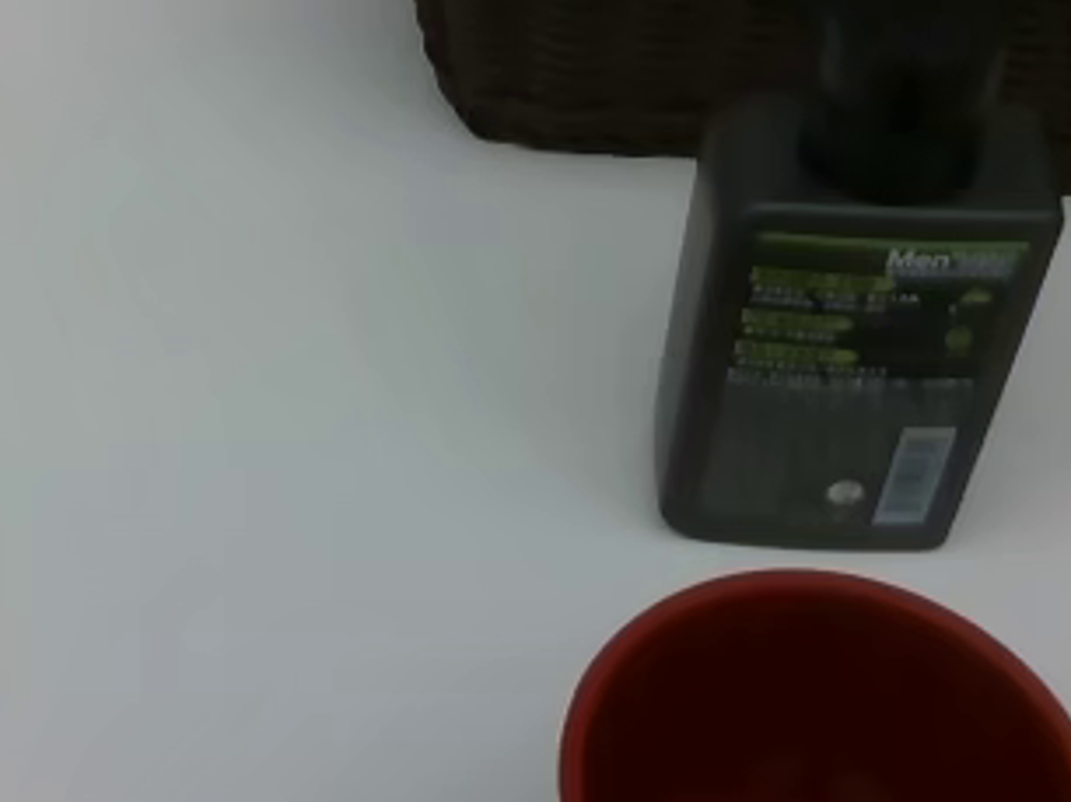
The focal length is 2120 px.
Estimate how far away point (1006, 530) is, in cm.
45.7
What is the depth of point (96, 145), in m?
0.53
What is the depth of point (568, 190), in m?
0.52
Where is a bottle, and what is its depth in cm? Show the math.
Pixel: (880, 211)
Endpoints: (690, 226), (1042, 287)
Span in pixels = sqrt((1042 - 690)^2 + (287 - 226)^2) = 357 px
Real span ≈ 6.3 cm
Depth = focal length * real span / span in pixels = 2120 * 6.3 / 357 = 37.4 cm
